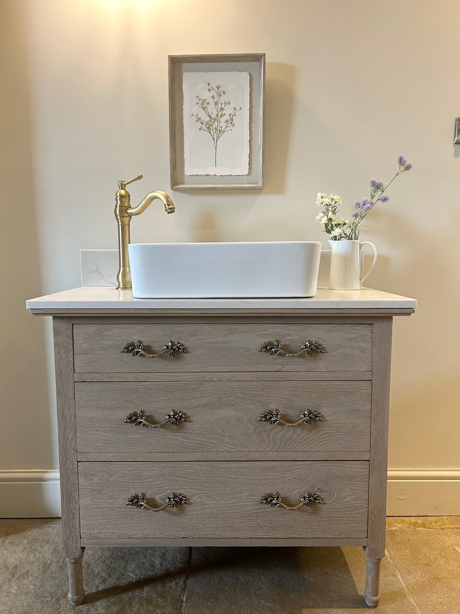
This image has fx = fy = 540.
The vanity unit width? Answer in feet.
Maybe 2.7 feet.

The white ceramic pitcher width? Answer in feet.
Maybe 0.4 feet.

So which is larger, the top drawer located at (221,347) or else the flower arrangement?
The top drawer is physically larger.

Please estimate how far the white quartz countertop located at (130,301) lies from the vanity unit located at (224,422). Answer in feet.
Straight line: 1.2 feet.

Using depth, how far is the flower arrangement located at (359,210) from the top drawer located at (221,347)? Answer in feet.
roughly 2.0 feet

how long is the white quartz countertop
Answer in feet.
Maybe 3.0 feet.

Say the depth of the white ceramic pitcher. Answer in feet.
About 5.1 feet.

